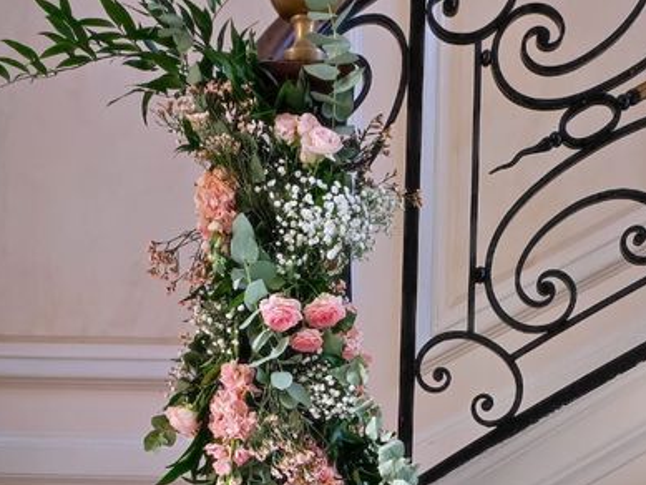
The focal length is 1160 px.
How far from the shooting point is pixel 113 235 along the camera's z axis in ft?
10.5

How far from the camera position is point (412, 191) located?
69.4 inches

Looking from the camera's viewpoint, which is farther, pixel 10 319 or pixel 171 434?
pixel 10 319

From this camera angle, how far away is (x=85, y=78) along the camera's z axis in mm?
3211

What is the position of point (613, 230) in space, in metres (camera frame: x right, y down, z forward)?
(0.79, -0.03, 3.16)

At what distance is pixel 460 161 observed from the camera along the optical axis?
130 inches

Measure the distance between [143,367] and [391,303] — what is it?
708 millimetres

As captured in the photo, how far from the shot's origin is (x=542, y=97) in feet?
10.6

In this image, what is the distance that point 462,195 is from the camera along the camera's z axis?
3.29 m

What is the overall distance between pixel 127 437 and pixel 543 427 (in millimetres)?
1413

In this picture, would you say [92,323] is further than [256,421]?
Yes

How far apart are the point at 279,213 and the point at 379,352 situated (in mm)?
1716

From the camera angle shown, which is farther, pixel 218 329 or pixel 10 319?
pixel 10 319

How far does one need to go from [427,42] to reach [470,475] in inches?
61.0

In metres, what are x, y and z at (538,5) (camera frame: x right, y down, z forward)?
(0.38, -0.42, 2.04)

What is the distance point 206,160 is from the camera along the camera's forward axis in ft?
5.40

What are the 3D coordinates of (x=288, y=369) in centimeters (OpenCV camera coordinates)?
(-5, 17, 157)

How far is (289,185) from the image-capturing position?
1582mm

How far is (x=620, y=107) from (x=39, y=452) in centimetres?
181

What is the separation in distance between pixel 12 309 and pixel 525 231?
4.69ft

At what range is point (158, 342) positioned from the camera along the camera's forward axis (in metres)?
3.18
